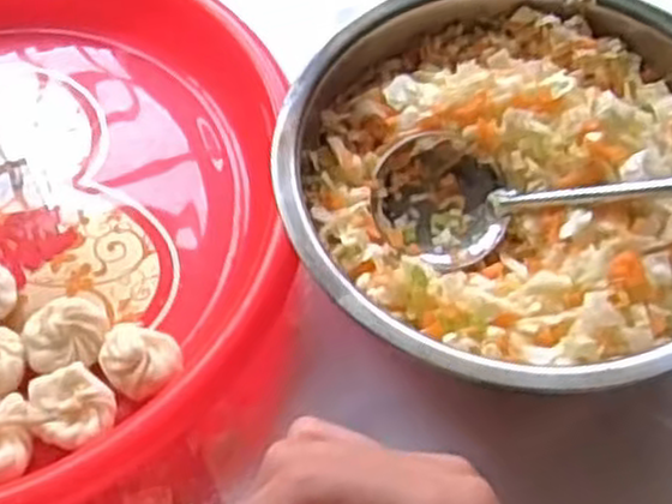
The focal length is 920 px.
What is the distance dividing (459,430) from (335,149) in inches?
4.90

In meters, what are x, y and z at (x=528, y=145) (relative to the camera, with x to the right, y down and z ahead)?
(0.074, -0.042, 0.358)

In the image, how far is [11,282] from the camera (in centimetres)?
38.8

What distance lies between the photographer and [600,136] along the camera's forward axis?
345 mm

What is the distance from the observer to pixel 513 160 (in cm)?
36.0

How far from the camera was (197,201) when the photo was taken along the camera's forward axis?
0.424 m

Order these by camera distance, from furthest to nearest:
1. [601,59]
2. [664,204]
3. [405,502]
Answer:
1. [601,59]
2. [664,204]
3. [405,502]

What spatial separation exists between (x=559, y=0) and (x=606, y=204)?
0.103 m

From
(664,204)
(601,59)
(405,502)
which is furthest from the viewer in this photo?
(601,59)

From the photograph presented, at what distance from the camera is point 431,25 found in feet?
1.327

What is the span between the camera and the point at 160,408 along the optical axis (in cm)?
34.2

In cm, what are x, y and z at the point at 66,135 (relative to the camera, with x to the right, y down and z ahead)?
(-13.2, -5.7, 44.0)

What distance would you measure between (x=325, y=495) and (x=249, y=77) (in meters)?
0.230

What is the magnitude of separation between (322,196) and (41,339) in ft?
0.417

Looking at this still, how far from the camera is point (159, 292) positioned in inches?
15.61

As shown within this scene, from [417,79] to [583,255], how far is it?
0.109 m

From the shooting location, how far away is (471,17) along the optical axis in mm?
406

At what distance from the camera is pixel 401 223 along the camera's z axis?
0.364 m

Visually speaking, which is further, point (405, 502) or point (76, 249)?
point (76, 249)

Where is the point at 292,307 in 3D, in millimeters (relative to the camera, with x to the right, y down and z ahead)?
(-19, 23, 390)

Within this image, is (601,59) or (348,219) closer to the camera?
(348,219)

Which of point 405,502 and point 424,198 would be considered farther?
point 424,198
